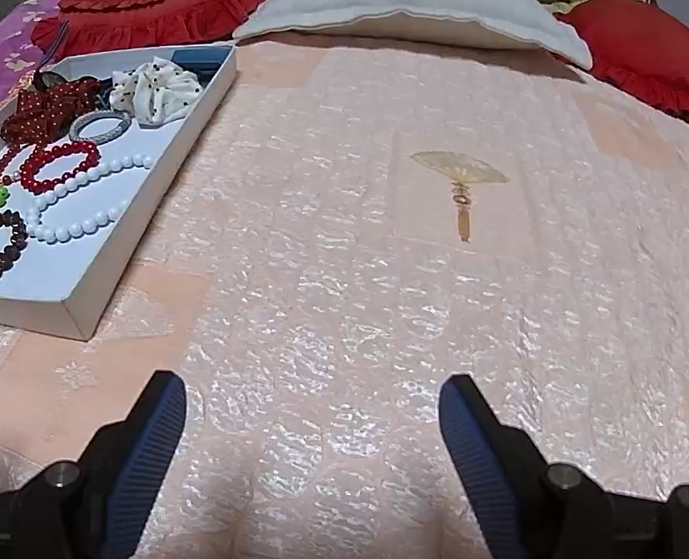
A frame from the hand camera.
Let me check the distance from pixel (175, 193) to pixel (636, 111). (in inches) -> 20.4
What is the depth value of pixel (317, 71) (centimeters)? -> 45.1
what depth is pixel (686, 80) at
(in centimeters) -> 47.2
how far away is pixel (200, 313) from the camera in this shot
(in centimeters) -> 23.6
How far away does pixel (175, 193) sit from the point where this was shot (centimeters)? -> 30.0
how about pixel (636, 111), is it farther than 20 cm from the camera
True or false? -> True
